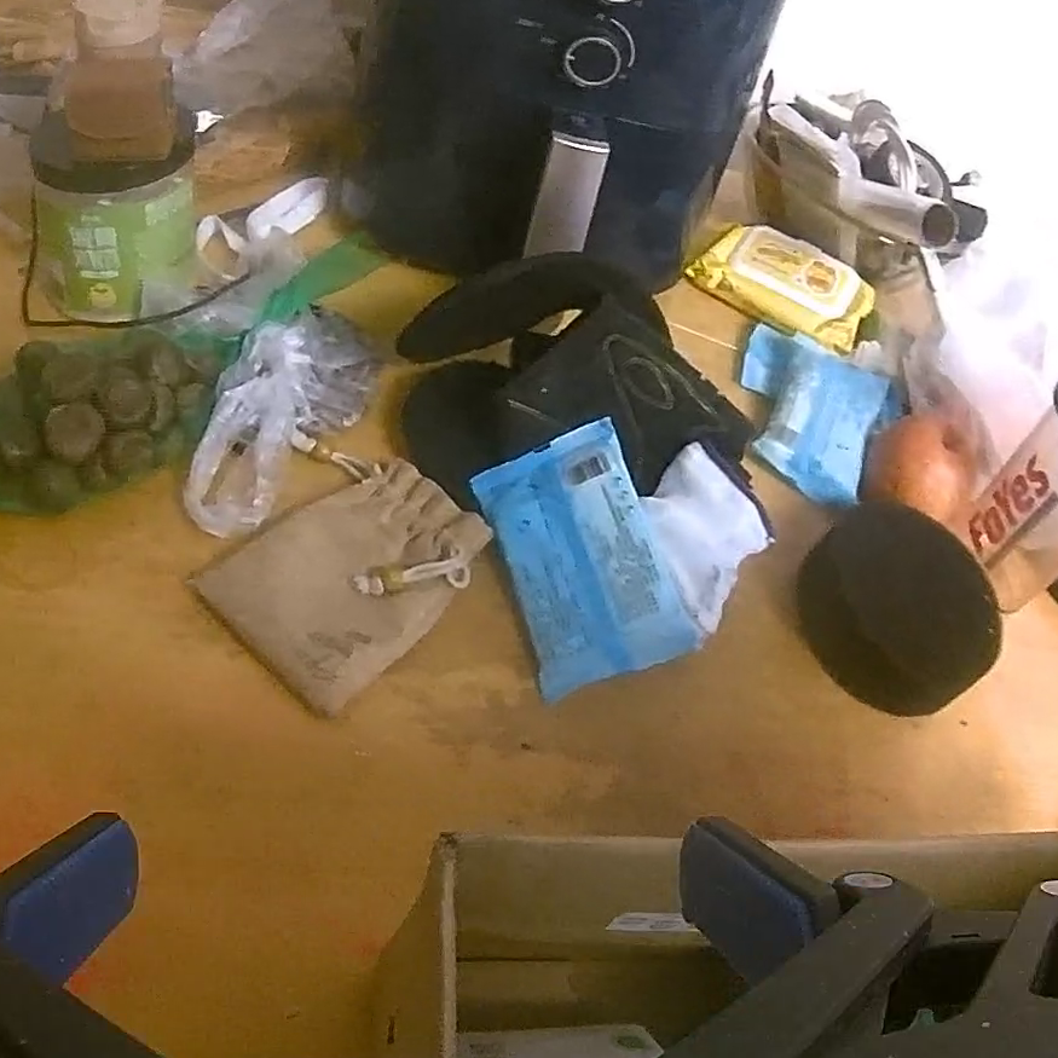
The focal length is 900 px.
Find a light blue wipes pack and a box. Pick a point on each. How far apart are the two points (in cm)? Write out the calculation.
Light blue wipes pack: at (595, 591), depth: about 42.5 cm
Box: at (521, 935), depth: about 27.8 cm
Gap in the image plane: about 12.7 cm
Depth gap = 42.5 - 27.8 = 14.7 cm
Total distance = sqrt(gap in the image plane^2 + depth gap^2) = sqrt(12.7^2 + 14.7^2) = 19.4 cm
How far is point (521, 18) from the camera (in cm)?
41.5
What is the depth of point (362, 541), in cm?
45.5
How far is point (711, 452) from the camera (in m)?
0.45
